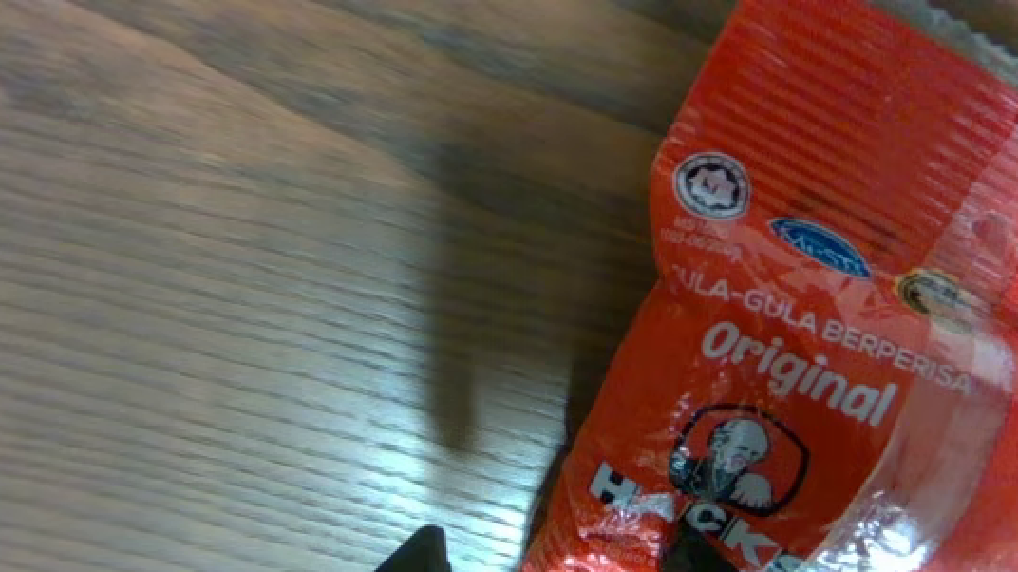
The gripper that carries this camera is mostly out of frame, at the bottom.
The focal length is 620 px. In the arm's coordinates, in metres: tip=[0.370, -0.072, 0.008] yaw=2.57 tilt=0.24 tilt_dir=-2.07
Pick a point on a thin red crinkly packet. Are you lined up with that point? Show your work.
Thin red crinkly packet: at (872, 411)
Spot straight below the gripper: (544, 546)
Gap right in the image ≈ 0.047 m
Gap up in the image ≈ 0.025 m
Image right, in the arm's axes = (cos(yaw), sin(yaw)) = (cos(2.57), sin(2.57)) = (-0.841, 0.541)
Image up, in the arm's axes = (-sin(yaw), cos(yaw)) = (-0.541, -0.841)
Move = gap right × image right + gap up × image up = 0.047 × (-0.841, 0.541) + 0.025 × (-0.541, -0.841) = (-0.053, 0.004) m
New position = tip + move = (0.370, -0.072) + (-0.053, 0.004) = (0.317, -0.068) m
Distance to move = √((-0.053)² + 0.004²) = 0.053 m
Lined up (within 0.02 m)? 0.053 ≥ 0.02, so no
